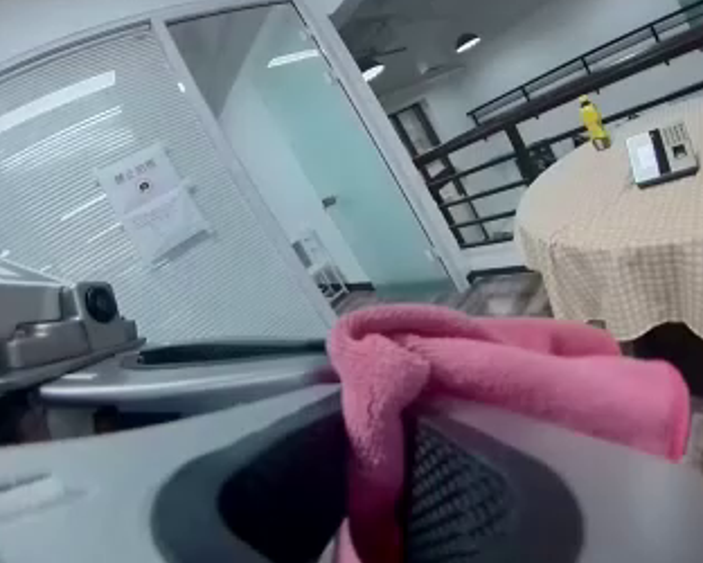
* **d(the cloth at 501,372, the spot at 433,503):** 4.3cm
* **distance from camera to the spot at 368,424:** 9.2cm
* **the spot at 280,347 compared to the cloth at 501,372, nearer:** the cloth at 501,372
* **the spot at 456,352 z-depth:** 10.3cm
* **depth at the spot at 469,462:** 6.8cm
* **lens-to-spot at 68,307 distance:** 13.4cm
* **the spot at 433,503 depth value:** 8.3cm
